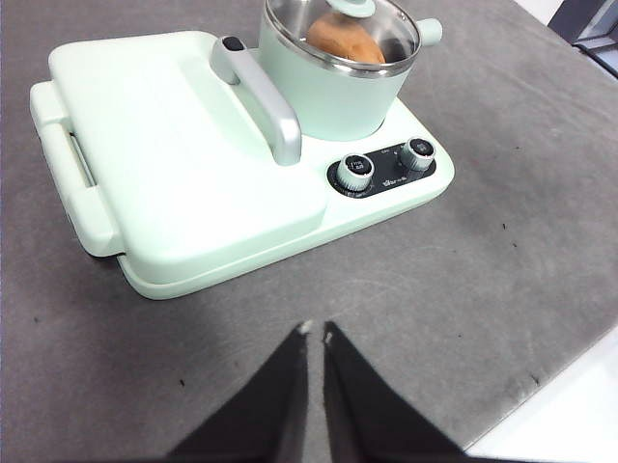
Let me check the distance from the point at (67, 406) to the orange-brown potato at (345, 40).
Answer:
~38.3 cm
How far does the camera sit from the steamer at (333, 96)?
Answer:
~40.8 cm
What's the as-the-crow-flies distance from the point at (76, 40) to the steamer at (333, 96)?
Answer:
~34.6 cm
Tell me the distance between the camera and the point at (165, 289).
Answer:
~33.3 cm
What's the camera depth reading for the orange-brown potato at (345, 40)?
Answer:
~41.8 cm
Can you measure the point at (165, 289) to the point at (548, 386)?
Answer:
~35.8 cm
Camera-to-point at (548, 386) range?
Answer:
~41.5 cm
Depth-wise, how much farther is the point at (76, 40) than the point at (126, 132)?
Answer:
~17.6 cm
